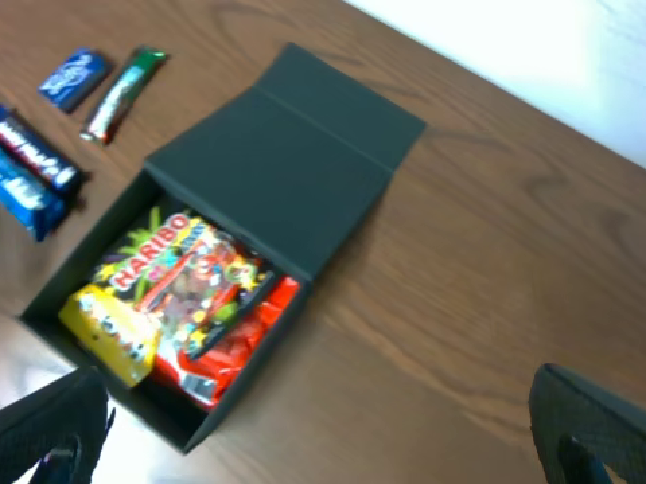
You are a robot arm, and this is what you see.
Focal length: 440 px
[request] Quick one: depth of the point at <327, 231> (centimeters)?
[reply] 42.9 centimeters.
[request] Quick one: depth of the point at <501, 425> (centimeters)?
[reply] 44.3 centimeters.
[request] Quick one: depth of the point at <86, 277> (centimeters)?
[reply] 42.7 centimeters.
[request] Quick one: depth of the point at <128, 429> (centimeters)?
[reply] 43.7 centimeters.
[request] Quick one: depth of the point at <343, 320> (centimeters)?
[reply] 46.6 centimeters.
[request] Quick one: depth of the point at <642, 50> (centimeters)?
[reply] 41.6 centimeters.
